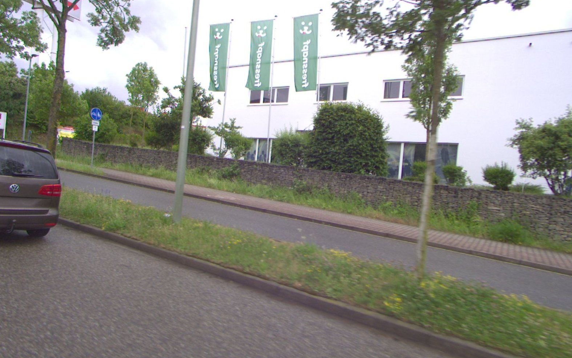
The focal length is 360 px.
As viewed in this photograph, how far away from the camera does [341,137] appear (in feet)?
52.0

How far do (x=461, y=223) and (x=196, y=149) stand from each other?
14.7m

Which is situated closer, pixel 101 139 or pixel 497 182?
pixel 497 182

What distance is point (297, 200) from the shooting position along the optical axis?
14.8 metres

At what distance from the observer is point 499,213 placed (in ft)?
38.8

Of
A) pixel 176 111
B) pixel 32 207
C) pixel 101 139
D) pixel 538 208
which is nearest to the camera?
pixel 32 207

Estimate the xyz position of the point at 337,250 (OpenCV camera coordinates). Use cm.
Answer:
(91, 121, 628)

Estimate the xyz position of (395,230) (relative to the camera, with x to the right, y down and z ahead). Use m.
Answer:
(3.20, 1.43, 10.46)

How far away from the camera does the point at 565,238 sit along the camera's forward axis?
10.9 metres

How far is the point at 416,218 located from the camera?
1237 cm

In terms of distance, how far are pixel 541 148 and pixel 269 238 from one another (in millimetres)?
9833

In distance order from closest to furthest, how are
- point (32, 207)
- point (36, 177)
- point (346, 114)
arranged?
1. point (32, 207)
2. point (36, 177)
3. point (346, 114)

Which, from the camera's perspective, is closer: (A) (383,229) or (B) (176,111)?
(A) (383,229)

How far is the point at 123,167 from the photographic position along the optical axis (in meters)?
22.0

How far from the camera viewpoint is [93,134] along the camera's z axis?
88.2 ft

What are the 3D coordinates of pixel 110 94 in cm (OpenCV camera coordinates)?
(-2594, -1201, 5336)

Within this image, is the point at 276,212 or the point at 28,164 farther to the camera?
the point at 276,212

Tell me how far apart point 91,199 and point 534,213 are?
12849 millimetres

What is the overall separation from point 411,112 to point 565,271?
5595 mm

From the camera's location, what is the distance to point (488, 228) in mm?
11885

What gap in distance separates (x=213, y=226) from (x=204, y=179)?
10247mm

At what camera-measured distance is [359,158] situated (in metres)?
15.6

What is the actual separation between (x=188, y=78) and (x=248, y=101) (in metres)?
22.6
